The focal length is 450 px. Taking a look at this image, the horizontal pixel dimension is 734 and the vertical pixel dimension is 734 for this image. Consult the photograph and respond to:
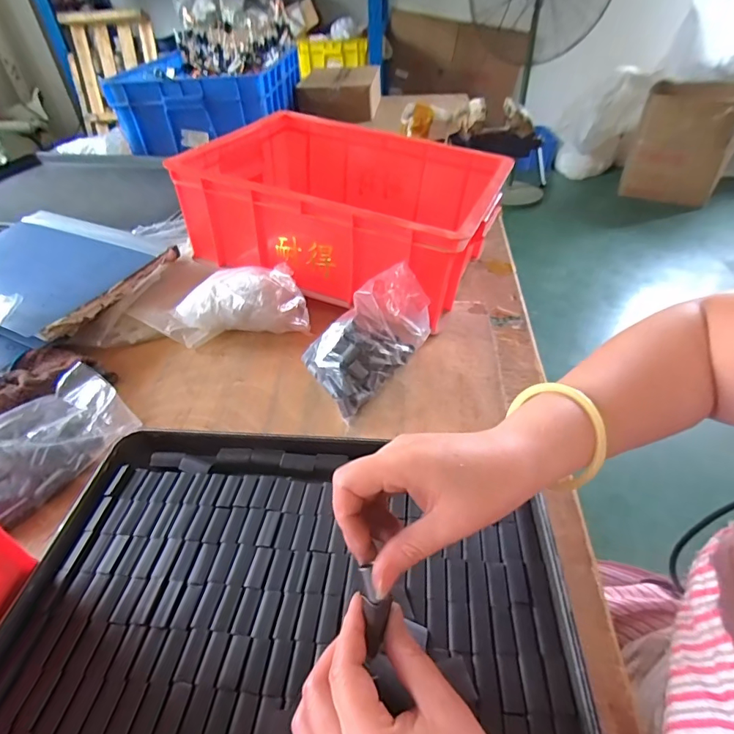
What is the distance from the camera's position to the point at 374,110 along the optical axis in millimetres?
1484

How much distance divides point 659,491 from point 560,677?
322 millimetres

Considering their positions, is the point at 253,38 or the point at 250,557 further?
the point at 253,38

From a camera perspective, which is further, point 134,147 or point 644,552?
point 134,147

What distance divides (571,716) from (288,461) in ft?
0.904

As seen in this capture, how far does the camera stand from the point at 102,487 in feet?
1.305

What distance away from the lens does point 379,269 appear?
54.5 centimetres

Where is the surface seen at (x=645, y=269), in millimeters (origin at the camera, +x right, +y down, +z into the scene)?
(1323, -461, 2122)

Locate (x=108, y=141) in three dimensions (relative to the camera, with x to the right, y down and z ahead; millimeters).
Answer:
(-650, -569, 1125)

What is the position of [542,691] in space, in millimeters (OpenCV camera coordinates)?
(110, 203, 280)

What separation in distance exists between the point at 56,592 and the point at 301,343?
34.0 cm

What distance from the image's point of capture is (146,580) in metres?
0.339

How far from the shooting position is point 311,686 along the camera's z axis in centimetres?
23.2

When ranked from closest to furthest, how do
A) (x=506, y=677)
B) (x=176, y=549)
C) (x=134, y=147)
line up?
(x=506, y=677) → (x=176, y=549) → (x=134, y=147)

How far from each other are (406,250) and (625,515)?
0.406m

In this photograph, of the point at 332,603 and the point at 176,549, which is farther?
the point at 176,549

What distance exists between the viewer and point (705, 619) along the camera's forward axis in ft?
0.693

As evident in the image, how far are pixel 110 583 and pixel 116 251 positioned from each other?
47.9 centimetres

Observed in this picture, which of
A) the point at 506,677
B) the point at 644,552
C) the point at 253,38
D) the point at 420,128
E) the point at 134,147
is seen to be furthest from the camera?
the point at 253,38

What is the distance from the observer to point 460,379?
1.699 ft

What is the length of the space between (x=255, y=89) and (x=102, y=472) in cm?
102.5

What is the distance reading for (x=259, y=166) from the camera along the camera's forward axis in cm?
71.4

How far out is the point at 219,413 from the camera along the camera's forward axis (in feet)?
1.597
